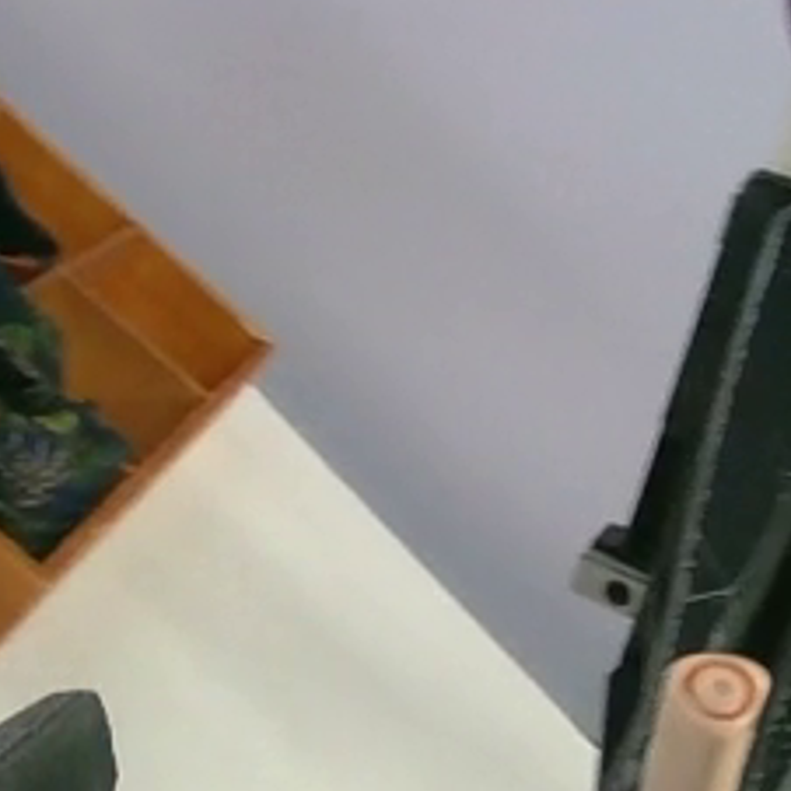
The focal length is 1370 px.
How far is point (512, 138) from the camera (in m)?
0.737
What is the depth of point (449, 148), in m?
0.747
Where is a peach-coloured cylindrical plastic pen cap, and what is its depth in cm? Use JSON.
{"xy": [712, 694], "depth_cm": 16.9}
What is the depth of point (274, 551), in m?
0.652
